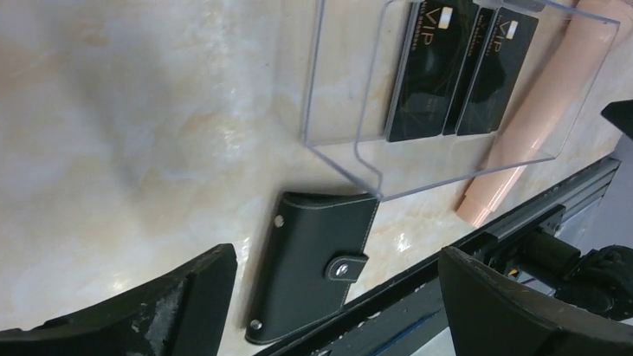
Want the black credit card at x=443, y=17 closer to the image centre? Push it from which side, left or right? right
In the camera image, which side of the black credit card at x=443, y=17, left or right, is the one farther from the gripper? right
